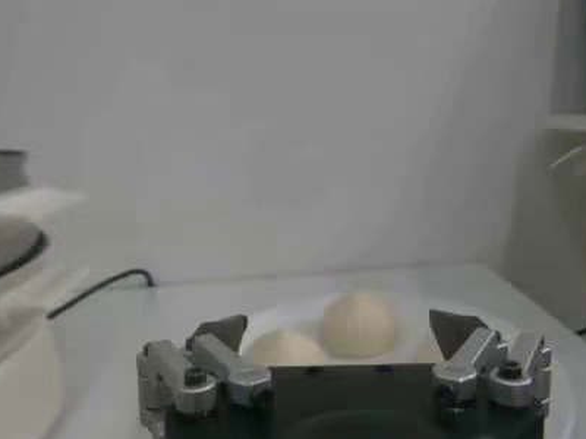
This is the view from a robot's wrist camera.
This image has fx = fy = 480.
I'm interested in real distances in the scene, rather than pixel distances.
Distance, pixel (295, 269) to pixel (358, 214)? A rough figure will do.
124 millimeters.
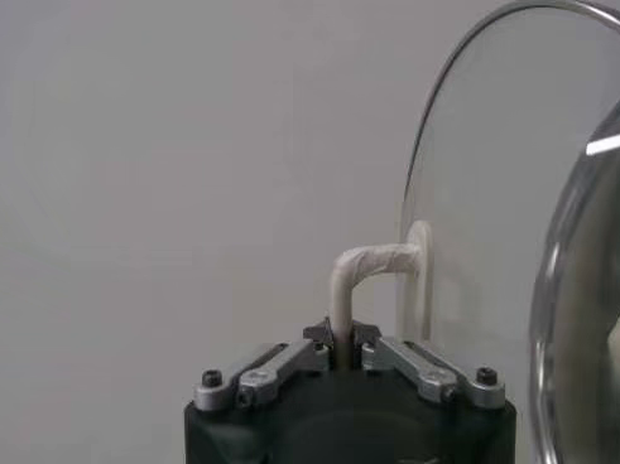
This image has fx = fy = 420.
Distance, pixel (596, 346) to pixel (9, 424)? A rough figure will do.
686 millimeters.
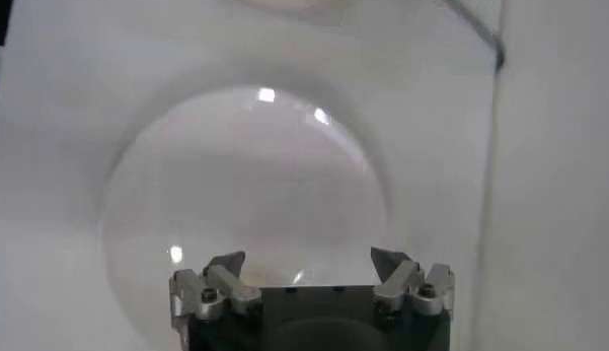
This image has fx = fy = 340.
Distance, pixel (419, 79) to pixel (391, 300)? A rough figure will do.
378 millimeters.
